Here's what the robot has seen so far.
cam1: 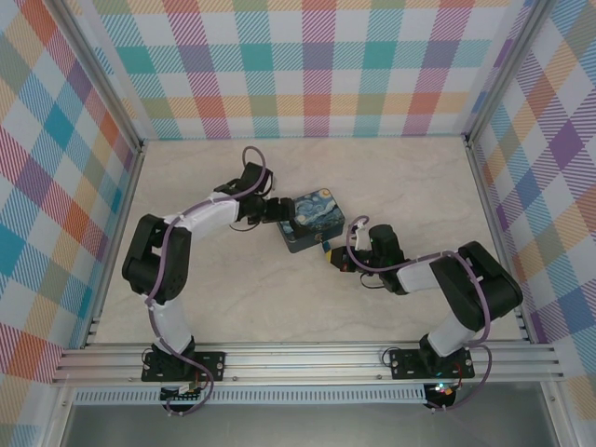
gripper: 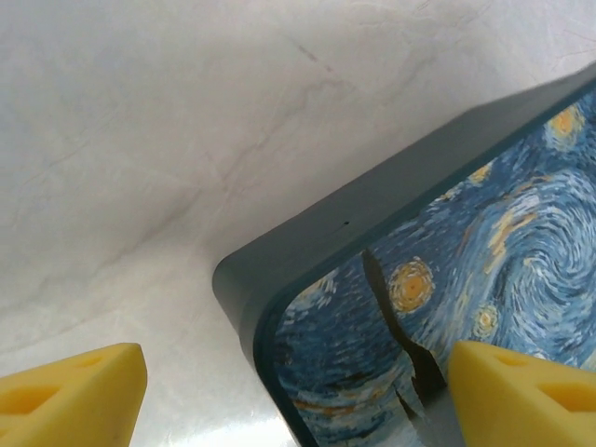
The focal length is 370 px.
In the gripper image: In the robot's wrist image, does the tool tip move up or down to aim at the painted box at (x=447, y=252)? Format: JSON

{"estimate": "up"}

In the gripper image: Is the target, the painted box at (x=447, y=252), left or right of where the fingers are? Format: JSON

{"estimate": "right"}

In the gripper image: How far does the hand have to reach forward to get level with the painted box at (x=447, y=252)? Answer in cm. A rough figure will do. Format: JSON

{"estimate_cm": 1}

